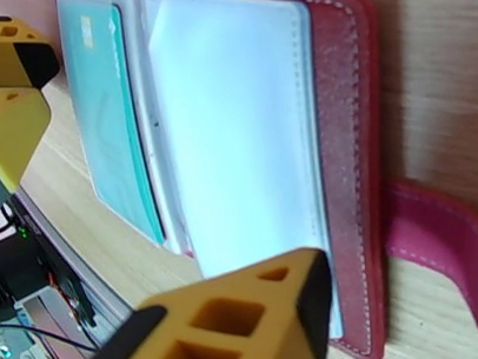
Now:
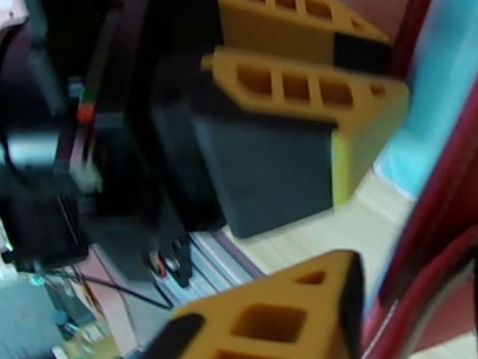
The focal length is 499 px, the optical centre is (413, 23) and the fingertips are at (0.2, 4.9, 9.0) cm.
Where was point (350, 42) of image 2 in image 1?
[24, 47]
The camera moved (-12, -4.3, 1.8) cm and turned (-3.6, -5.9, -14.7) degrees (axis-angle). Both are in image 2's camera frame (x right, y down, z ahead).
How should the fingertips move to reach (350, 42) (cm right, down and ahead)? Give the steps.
Match in image 1: (24, 47)
Lens distortion: too large to triangulate
Estimated depth ≈ 16.5 cm
Right of the camera = (x - centre x) · depth / focal length = (350 - 413) · 16.5 / 499 = -2.1 cm
Down from the camera = (y - centre y) · depth / focal length = (42 - 23) · 16.5 / 499 = 0.6 cm
Offset = (right, down, depth) - fingertips = (-2.1, 0.6, 16.5) - (0.2, 4.9, 9.0) = (-2.3, -4.3, 7.5) cm
Between the fingers? no
